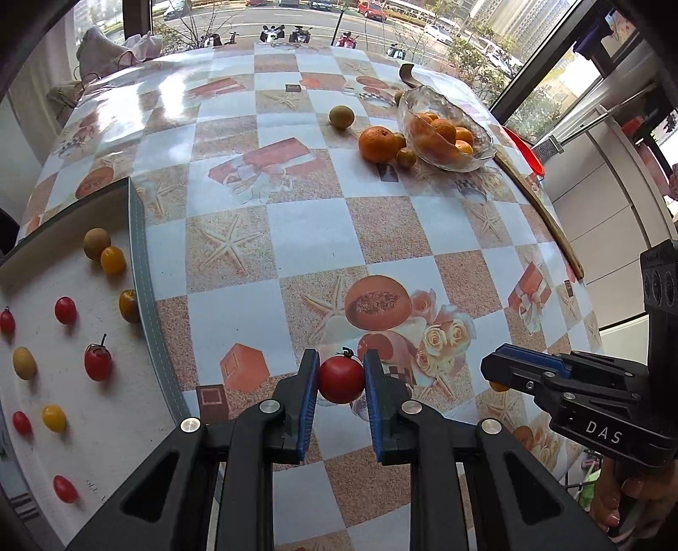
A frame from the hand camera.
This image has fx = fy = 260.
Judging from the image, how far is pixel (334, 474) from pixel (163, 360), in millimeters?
About 130mm.
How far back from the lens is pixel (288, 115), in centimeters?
Close to 23.4cm.
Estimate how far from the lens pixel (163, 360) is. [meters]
0.122m, roughly.
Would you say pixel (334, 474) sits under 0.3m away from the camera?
yes
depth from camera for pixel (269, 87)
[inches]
I'd estimate 9.7in.
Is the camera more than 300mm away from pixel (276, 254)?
no
